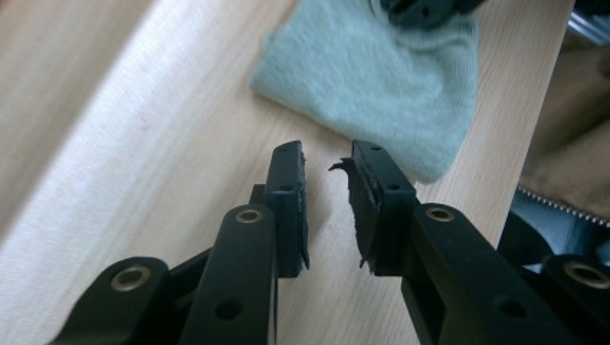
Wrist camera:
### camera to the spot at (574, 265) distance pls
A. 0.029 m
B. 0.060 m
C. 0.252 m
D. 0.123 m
B. 0.060 m

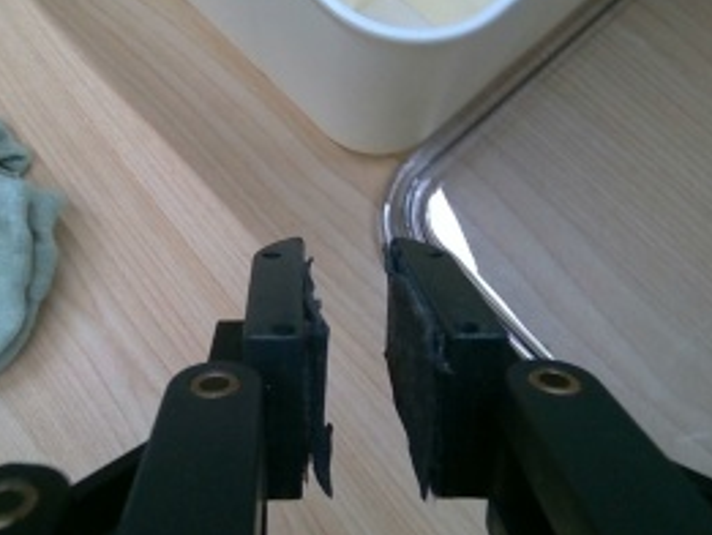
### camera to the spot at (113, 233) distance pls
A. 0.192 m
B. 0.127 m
A. 0.192 m

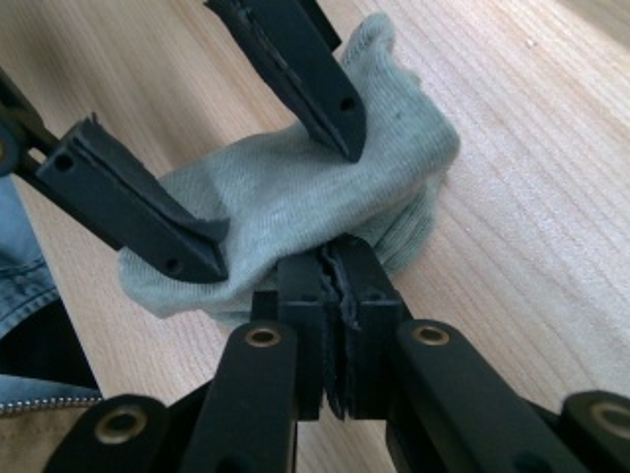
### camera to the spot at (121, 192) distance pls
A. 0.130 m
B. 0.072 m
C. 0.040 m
B. 0.072 m

